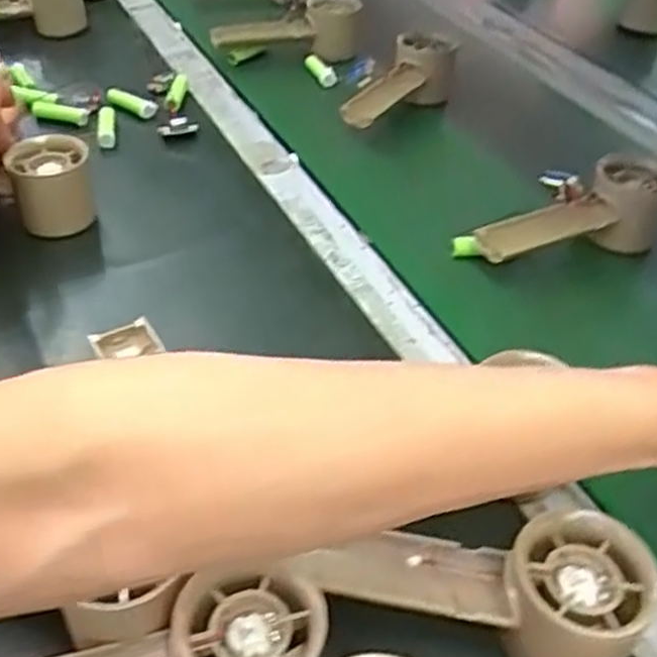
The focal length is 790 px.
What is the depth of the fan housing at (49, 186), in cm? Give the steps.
Opposite edges: (49, 133), (49, 239)
Actual size ≈ 7.8 cm
Apparent size = 239 - 133 = 106 px
Distance from the camera = focal length * actual size / apparent size = 790 * 7.8 / 106 = 58.1 cm
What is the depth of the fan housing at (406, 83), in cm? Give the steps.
Opposite edges: (437, 35), (358, 129)
Actual size ≈ 11.5 cm
Apparent size = sqrt((437 - 358)^2 + (129 - 35)^2) = 123 px
Distance from the camera = focal length * actual size / apparent size = 790 * 11.5 / 123 = 73.9 cm
